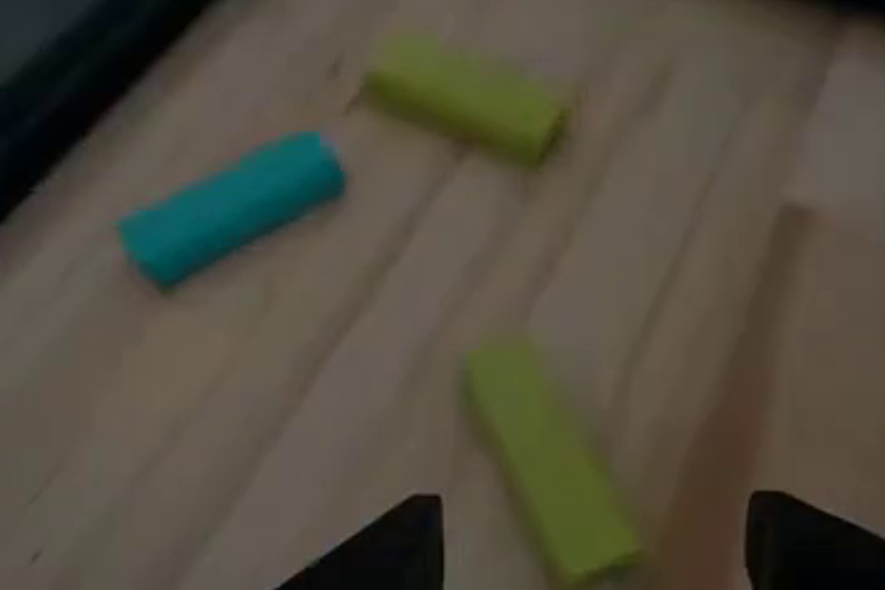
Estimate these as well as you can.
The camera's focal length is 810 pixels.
Operator: What's the z-distance of the teal block from the camera? I need it in mm. No need to be exact.
Robot: 269 millimeters or so.
Operator: How wide does the hand have to open to take the teal block? I need it in mm. No need to be exact.
Robot: Something like 28 millimeters.
Operator: Guess the length of the teal block. I need it in mm. No need to be exact.
Robot: Around 77 millimeters, longest side.
